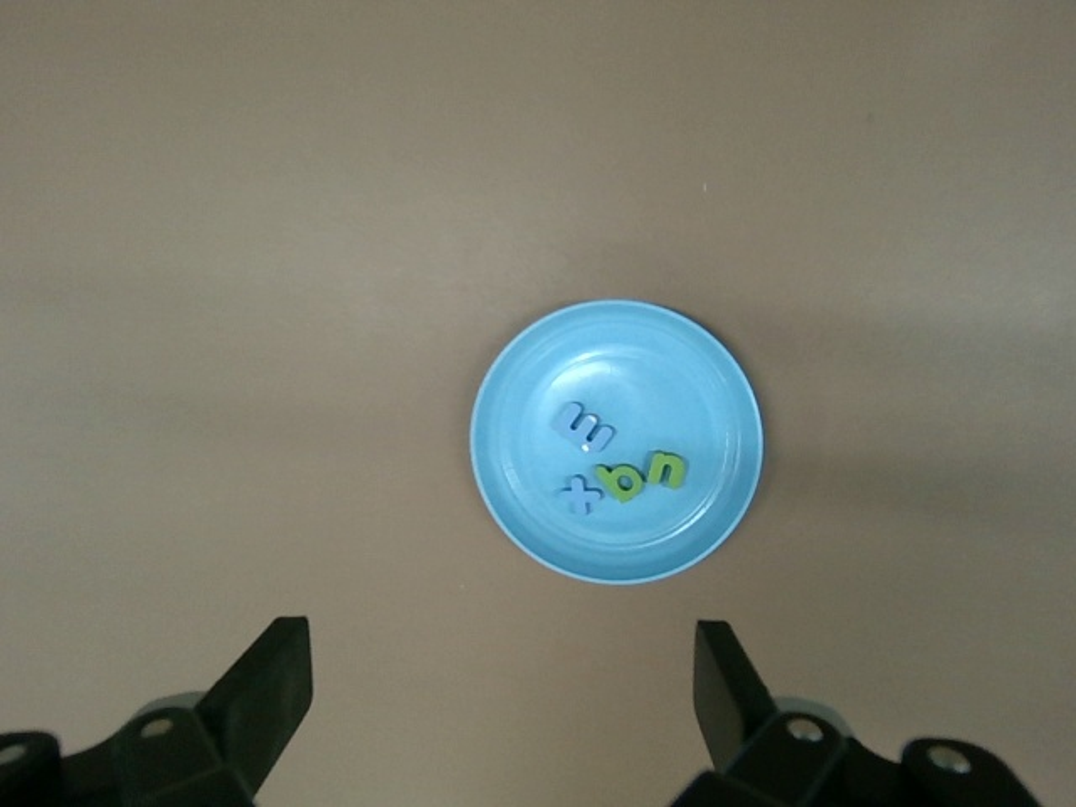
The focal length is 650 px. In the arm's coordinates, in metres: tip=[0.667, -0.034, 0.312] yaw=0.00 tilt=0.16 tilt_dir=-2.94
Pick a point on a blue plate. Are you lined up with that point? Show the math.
Blue plate: at (617, 424)
Where the gripper would land: (597, 446)
Error right in the image ≈ 0.014 m
Error up in the image ≈ 0.015 m
Image right, in the arm's axes = (cos(yaw), sin(yaw)) = (cos(0.00), sin(0.00)) = (1.000, 0.000)
Image up, in the arm's axes = (-sin(yaw), cos(yaw)) = (0.000, 1.000)
Move = error right × image right + error up × image up = 0.014 × (1.000, 0.000) + 0.015 × (0.000, 1.000) = (0.014, 0.015) m
Goal = tip + move = (0.667, -0.034) + (0.014, 0.015) = (0.681, -0.019) m
Length of the move = √(0.014² + 0.015²) = 0.021 m
Lined up (within 0.02 m)? 0.021 ≥ 0.02, so no
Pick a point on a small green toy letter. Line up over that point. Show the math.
Small green toy letter: at (611, 478)
Where the gripper would land: (597, 446)
Error right in the image ≈ 0.009 m
Error up in the image ≈ -0.023 m
Image right, in the arm's axes = (cos(yaw), sin(yaw)) = (cos(0.00), sin(0.00)) = (1.000, 0.000)
Image up, in the arm's axes = (-sin(yaw), cos(yaw)) = (0.000, 1.000)
Move = error right × image right + error up × image up = 0.009 × (1.000, 0.000) + (-0.023) × (0.000, 1.000) = (0.009, -0.023) m
Goal = tip + move = (0.667, -0.034) + (0.009, -0.023) = (0.676, -0.057) m
Length of the move = √(0.009² + (-0.023)²) = 0.025 m
Lined up before the move (within 0.02 m)? 0.025 ≥ 0.02, so no
